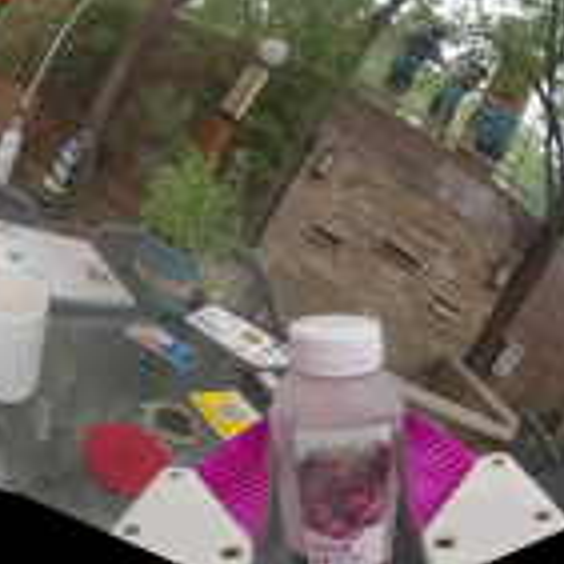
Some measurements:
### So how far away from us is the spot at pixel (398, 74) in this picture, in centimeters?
approximately 284.3 centimeters

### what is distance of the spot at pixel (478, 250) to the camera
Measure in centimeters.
approximately 316.5 centimeters

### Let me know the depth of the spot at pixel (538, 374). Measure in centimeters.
approximately 351.2 centimeters

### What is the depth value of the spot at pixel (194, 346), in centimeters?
approximately 54.2 centimeters

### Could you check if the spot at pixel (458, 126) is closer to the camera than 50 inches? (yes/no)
no

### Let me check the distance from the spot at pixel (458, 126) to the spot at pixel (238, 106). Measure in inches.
approximately 87.9 inches

